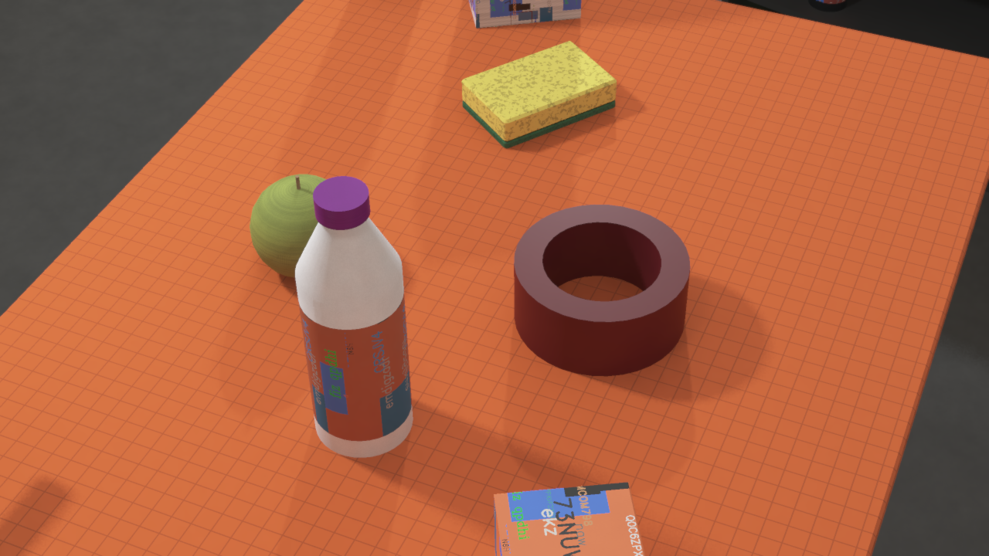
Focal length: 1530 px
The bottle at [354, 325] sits 84.8 centimetres from the camera.
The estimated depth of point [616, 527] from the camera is 68.8 centimetres.
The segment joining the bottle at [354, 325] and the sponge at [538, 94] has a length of 36.1 centimetres.
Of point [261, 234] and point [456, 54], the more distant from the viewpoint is point [456, 54].
